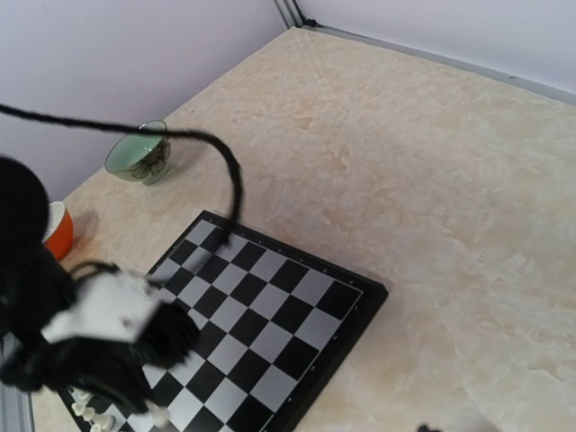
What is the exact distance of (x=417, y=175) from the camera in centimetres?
48.3

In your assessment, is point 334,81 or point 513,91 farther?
point 334,81

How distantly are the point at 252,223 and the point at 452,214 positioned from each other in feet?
0.770

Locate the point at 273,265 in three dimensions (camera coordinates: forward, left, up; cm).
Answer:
(46.4, 1.1, -5.0)

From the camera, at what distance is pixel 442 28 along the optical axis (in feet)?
1.997

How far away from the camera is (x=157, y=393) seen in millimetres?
414

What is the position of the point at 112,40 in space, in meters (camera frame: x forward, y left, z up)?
(0.811, 0.327, 0.333)

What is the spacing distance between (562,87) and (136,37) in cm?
73.3

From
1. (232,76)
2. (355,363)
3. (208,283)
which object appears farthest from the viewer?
(232,76)

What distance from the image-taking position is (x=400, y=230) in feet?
1.458

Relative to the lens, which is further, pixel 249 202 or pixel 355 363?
pixel 249 202

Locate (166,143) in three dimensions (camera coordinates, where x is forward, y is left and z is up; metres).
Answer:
(0.697, 0.183, 0.113)

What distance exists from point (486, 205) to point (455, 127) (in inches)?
5.11

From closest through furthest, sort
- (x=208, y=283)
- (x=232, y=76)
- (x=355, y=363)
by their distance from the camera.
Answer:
1. (x=355, y=363)
2. (x=208, y=283)
3. (x=232, y=76)

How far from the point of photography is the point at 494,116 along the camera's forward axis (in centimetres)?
49.0

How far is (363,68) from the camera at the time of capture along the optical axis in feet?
2.251

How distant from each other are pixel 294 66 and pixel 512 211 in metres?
0.511

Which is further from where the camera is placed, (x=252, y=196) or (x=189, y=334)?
(x=252, y=196)

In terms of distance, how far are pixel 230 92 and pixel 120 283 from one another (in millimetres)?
630

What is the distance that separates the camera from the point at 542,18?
17.63 inches

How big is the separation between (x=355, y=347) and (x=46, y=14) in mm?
763

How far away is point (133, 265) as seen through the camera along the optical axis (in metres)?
0.599

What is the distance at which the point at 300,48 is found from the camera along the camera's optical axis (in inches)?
32.98
